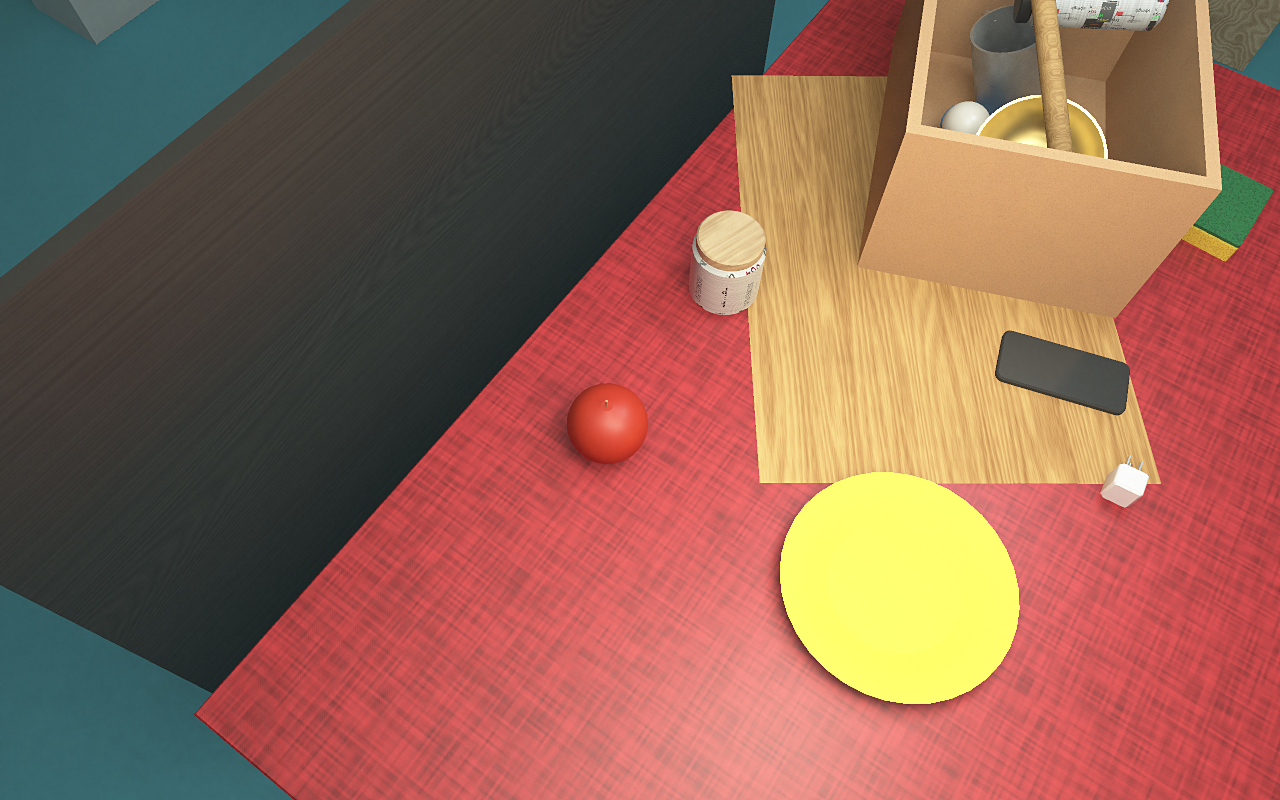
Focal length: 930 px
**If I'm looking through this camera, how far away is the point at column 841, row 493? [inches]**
about 37.5 inches

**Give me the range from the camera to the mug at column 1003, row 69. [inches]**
about 43.9 inches

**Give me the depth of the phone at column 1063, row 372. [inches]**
about 40.7 inches

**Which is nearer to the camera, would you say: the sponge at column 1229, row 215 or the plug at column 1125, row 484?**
the plug

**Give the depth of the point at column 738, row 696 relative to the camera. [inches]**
about 34.4 inches

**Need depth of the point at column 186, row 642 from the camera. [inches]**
about 44.2 inches

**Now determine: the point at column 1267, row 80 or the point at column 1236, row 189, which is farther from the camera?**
the point at column 1267, row 80

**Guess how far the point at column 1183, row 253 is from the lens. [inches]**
about 44.3 inches

